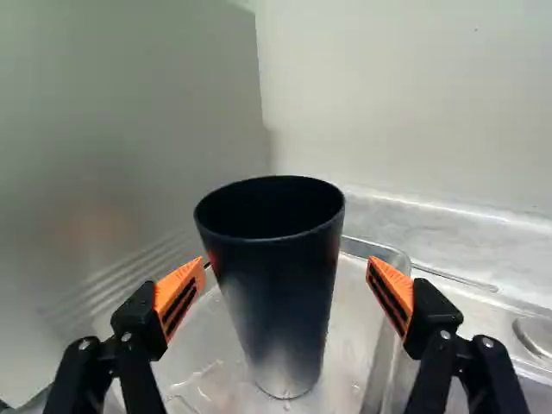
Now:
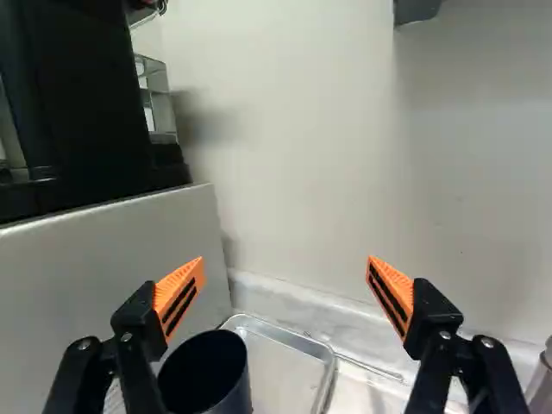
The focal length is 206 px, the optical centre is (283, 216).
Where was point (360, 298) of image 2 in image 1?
[445, 196]
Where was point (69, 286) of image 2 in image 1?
[55, 71]
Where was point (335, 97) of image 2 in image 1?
out of view
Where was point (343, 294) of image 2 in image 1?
[422, 190]
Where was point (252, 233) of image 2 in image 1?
[299, 117]
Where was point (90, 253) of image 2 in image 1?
[87, 28]
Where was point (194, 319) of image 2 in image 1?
hidden
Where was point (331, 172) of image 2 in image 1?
out of view
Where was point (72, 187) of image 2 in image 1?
out of view
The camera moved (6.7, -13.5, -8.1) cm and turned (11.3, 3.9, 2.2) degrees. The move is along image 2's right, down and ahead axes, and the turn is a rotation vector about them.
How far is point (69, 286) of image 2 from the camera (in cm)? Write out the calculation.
Match in image 1: (55, 71)
Lens distortion: too large to triangulate
Depth by eye ≈ 21.0 cm
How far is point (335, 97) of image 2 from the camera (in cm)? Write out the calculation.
Match in image 1: out of view, so can't triangulate
Depth by eye ≈ 30.6 cm
